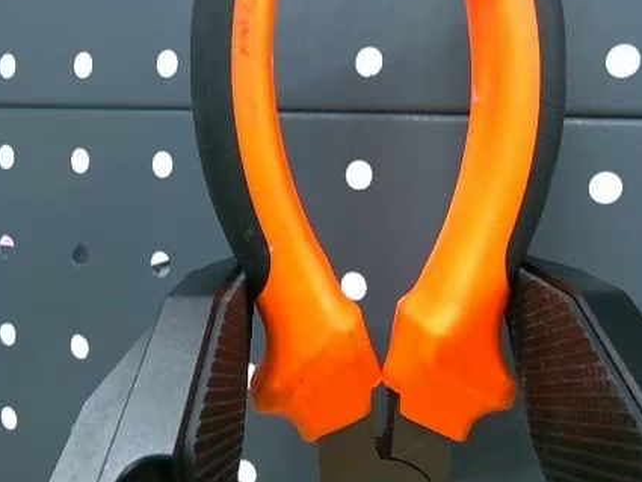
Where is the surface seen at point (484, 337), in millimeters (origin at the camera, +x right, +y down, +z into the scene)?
(24, 14, 87)

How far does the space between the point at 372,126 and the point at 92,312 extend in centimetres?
8.3

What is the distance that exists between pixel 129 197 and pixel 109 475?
0.317ft

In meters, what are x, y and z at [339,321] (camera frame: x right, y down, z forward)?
(0.003, 0.012, 0.086)

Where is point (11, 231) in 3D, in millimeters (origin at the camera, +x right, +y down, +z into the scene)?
(-82, -2, 156)

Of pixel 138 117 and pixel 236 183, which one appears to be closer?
pixel 236 183

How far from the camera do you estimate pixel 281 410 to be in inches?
3.60

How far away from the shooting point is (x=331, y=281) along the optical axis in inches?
3.45

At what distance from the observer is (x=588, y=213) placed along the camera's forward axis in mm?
118

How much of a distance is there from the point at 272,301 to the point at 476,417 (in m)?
0.037

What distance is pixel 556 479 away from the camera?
82mm

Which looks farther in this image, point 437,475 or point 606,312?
point 437,475

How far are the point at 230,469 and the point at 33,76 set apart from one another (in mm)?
122

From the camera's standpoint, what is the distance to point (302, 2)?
133 millimetres

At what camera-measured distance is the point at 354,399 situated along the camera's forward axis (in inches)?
3.56

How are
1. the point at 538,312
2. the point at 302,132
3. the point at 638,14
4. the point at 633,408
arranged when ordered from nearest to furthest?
the point at 633,408
the point at 538,312
the point at 638,14
the point at 302,132

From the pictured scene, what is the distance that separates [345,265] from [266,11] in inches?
2.59

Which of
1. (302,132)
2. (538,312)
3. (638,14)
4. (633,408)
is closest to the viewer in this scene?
(633,408)

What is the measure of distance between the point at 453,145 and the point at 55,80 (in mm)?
103

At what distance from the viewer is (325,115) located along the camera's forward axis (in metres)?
0.133

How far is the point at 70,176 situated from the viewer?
0.490 ft

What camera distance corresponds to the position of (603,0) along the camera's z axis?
0.377 ft
